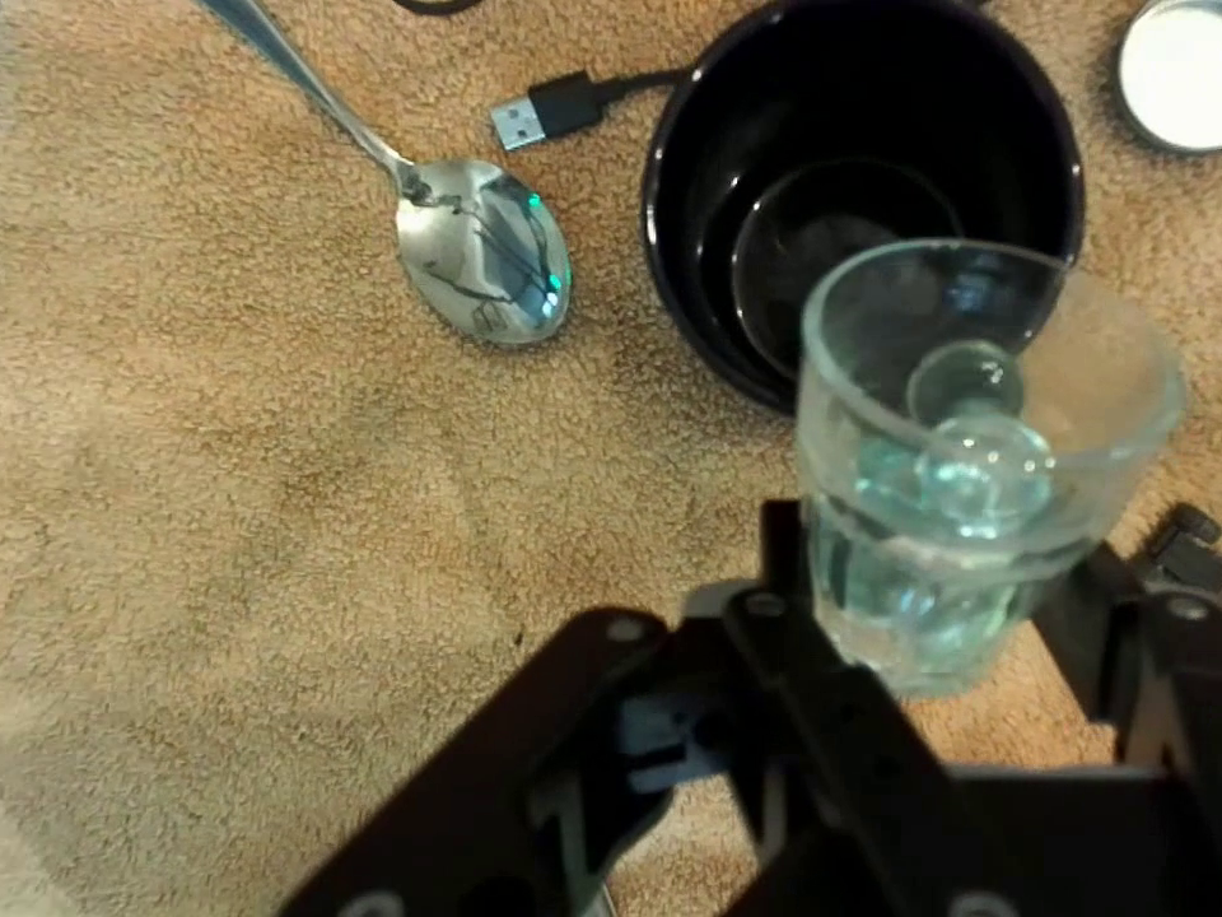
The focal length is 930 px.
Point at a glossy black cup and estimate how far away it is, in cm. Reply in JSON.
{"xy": [867, 116], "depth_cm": 22.2}
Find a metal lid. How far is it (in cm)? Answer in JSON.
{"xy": [1204, 77], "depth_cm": 24.8}
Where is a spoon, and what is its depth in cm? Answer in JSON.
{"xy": [483, 255], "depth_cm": 25.0}
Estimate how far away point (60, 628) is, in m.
0.30
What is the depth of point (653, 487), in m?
0.28
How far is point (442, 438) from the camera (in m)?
0.28
